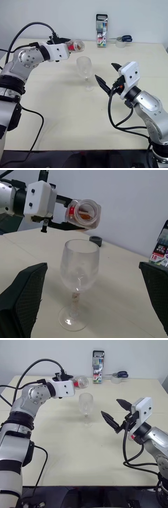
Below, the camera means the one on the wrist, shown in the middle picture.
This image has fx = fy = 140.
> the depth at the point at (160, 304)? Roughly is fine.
8 centimeters
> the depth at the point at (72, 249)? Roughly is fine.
22 centimeters
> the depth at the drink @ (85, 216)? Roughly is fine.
22 centimeters
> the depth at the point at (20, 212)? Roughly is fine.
23 centimeters
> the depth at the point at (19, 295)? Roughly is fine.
6 centimeters
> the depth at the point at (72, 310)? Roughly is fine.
29 centimeters
